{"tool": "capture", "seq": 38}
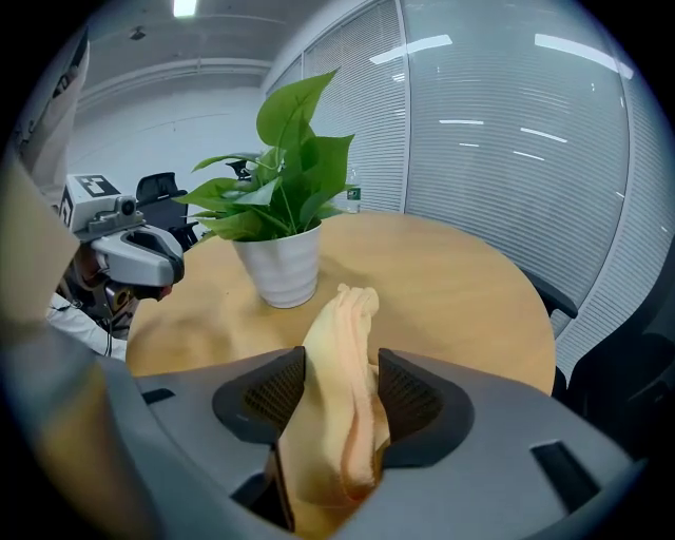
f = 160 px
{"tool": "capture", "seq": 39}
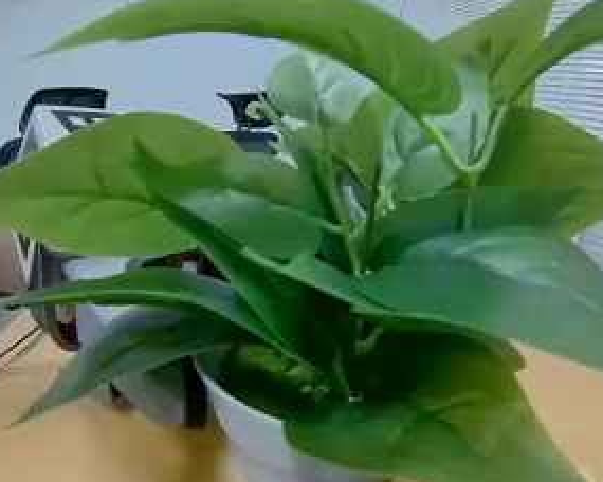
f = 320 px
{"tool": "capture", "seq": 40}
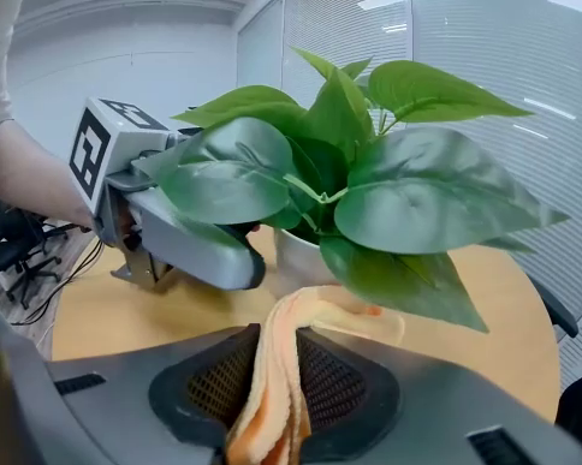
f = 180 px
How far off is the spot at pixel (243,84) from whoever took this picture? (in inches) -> 70.9
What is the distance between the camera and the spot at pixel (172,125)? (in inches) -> 73.6
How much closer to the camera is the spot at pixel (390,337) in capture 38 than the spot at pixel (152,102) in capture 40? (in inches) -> 58.7
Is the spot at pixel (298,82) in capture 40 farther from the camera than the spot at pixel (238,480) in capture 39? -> yes
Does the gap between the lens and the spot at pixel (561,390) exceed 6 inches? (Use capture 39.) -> yes
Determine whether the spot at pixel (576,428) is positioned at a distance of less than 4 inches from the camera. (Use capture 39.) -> no
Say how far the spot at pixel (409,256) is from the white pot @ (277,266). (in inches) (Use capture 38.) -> 11.1
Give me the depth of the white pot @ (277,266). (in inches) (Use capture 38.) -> 6.2
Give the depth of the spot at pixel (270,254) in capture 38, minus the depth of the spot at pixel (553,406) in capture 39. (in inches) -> -1.8
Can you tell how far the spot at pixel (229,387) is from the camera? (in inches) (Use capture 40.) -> 2.8
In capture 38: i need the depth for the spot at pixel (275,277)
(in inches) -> 6.5
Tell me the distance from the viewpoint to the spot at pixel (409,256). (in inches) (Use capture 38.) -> 13.2
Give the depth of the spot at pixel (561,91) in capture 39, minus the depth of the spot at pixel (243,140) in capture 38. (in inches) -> -39.6
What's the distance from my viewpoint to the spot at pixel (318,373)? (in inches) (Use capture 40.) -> 3.2
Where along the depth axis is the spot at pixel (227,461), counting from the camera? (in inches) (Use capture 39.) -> 6.4
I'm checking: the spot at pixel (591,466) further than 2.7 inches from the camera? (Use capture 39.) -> yes
